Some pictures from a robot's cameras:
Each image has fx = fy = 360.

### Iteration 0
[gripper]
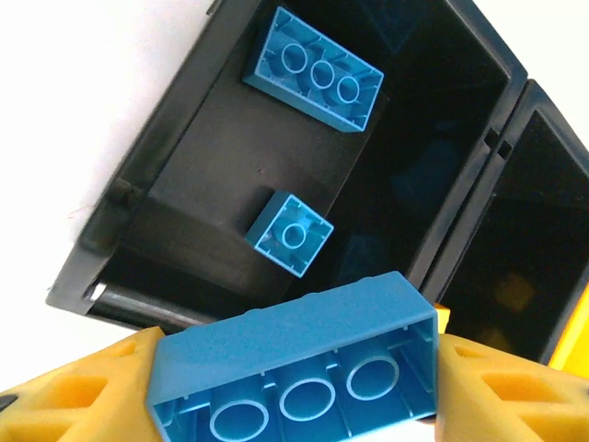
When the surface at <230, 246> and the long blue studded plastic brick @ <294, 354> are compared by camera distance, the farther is the surface at <230, 246>.
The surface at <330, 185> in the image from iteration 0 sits 21.1 centimetres from the camera.

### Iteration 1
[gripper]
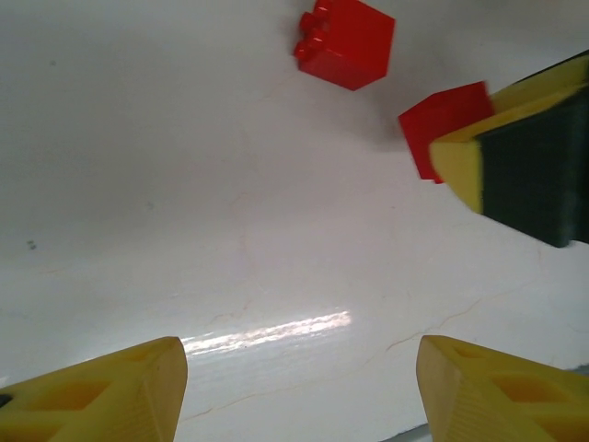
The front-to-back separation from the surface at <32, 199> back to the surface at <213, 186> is 3.3 centimetres.
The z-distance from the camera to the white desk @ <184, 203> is 18.0 centimetres.
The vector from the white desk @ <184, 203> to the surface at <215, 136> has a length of 3.7 centimetres.
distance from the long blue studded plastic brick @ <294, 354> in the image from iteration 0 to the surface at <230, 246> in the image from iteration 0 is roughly 12.2 centimetres
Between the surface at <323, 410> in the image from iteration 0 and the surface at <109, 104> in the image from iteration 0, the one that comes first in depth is the surface at <323, 410> in the image from iteration 0.
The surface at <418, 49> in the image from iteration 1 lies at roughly 23.7 centimetres from the camera.
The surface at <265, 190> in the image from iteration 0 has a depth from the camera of 19.5 centimetres.
